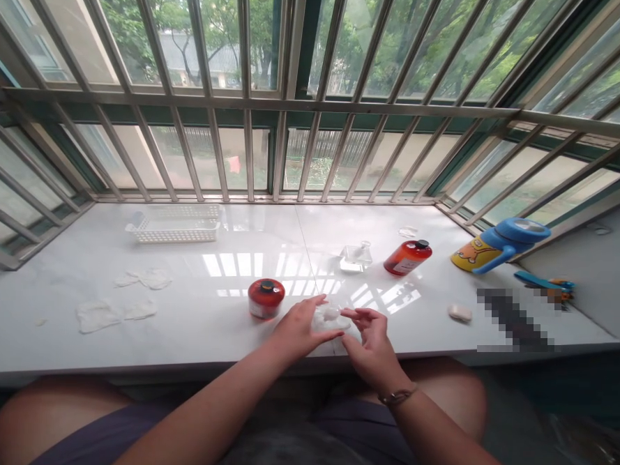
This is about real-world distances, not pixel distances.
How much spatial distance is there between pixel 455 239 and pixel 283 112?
0.824 meters

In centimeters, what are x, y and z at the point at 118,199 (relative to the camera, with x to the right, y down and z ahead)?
(-74.2, -16.9, 72.7)

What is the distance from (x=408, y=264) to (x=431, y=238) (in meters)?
0.422

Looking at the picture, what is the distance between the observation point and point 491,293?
1.977 feet

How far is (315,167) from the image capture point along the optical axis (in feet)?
13.772

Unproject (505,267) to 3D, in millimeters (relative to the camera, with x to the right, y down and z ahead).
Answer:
(581, 145, 759)

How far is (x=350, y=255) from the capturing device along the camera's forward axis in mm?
609

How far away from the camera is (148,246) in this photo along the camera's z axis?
0.596 meters

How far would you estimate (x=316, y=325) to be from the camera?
0.472m

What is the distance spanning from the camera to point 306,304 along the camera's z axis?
0.419 metres

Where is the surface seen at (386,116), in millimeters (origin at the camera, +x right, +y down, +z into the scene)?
(211, -440, 676)

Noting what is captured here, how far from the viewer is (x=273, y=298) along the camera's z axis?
412 millimetres

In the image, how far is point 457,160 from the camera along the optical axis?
0.920 metres

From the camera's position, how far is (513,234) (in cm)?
60.5
